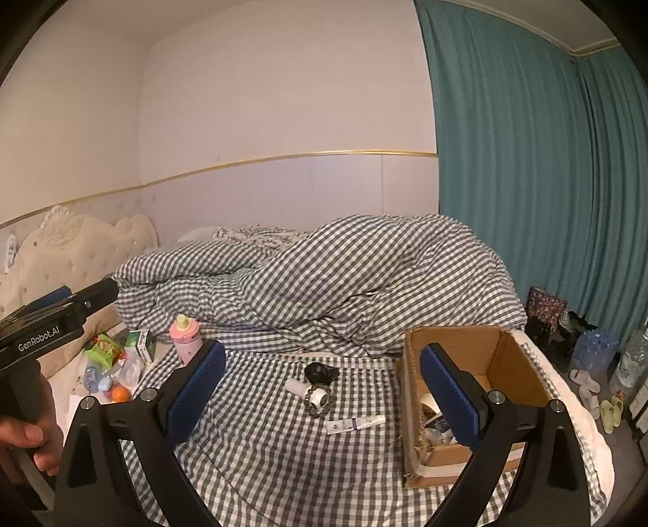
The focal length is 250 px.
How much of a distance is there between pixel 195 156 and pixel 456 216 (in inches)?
67.31

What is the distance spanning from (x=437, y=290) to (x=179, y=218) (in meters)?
1.66

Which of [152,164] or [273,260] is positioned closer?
[273,260]

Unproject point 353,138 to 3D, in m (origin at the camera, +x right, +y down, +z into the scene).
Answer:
(0.164, -0.734, 1.235)

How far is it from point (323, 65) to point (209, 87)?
2.491 feet

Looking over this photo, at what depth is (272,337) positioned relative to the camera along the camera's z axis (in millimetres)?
653

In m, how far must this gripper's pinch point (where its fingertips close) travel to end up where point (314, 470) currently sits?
0.37

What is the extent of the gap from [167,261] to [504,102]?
6.480 ft

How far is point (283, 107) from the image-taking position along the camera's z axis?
121.0 centimetres

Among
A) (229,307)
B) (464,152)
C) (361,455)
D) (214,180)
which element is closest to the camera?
(361,455)

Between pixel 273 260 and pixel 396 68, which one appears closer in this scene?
pixel 273 260

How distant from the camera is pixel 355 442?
1.255 ft

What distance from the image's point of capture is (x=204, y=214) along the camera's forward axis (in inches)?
58.51

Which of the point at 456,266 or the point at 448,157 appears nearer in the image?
the point at 456,266

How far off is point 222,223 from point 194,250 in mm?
857

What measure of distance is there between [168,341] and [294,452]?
0.56 meters

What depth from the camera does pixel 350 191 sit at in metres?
1.34

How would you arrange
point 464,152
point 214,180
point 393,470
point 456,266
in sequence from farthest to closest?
point 214,180 > point 464,152 > point 456,266 > point 393,470

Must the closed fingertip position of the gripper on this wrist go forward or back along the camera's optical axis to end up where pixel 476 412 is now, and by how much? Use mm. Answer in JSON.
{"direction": "back", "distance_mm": 65}

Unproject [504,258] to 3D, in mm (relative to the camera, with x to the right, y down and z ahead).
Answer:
(1262, -93, 1415)

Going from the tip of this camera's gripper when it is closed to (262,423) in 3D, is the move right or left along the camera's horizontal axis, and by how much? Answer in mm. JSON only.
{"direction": "left", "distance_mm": 126}

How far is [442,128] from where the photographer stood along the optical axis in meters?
1.15

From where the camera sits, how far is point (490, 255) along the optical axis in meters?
0.65

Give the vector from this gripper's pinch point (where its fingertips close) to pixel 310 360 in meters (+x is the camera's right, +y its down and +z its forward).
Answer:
(-0.035, 0.190, 0.489)

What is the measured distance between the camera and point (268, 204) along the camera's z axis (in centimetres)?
141.9

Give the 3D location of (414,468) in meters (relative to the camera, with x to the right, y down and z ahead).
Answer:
(0.123, 0.266, 0.245)

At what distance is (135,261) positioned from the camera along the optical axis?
628mm
